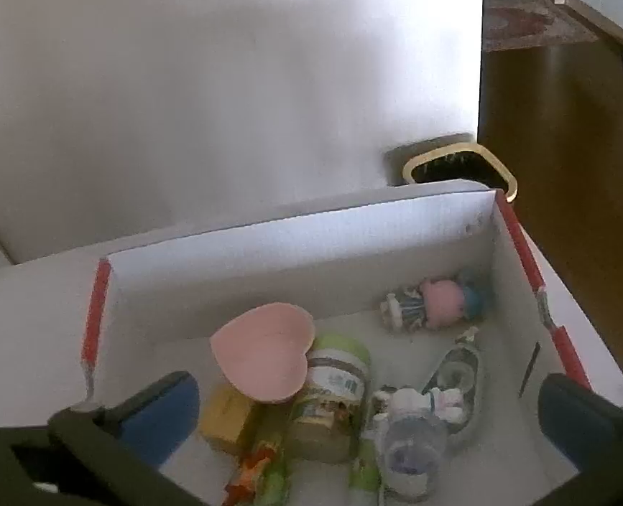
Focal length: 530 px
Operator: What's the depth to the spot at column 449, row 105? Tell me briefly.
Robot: Looks like 1234mm.
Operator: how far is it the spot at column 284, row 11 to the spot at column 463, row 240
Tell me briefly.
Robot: About 814mm apart.
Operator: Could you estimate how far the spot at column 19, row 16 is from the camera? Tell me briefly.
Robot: It's 885mm away.
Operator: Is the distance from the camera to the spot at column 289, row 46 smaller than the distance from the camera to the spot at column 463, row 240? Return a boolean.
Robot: false
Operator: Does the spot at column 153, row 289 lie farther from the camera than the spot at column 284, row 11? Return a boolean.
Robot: false
